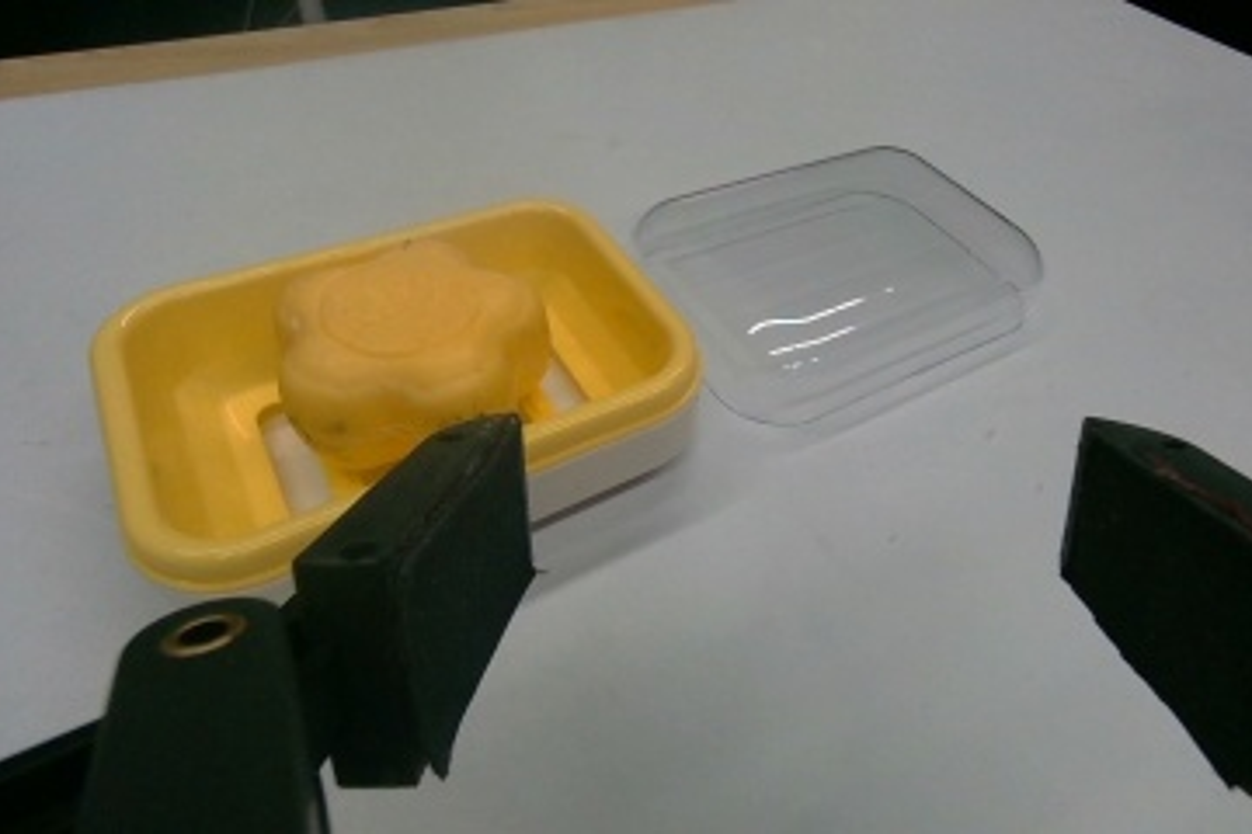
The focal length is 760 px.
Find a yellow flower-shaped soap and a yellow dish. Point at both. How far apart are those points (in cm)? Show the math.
Yellow flower-shaped soap: at (412, 331), depth ~ 17.2 cm
Yellow dish: at (245, 547), depth ~ 14.4 cm
Offset in the image plane ~ 4.9 cm
Depth offset = 17.2 - 14.4 = 2.8 cm
Straight-line distance = sqrt(offset in the image plane**2 + depth offset**2) = sqrt(4.9**2 + 2.8**2) = 5.6 cm
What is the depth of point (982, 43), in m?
0.447
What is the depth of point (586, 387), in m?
0.217
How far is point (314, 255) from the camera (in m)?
0.202
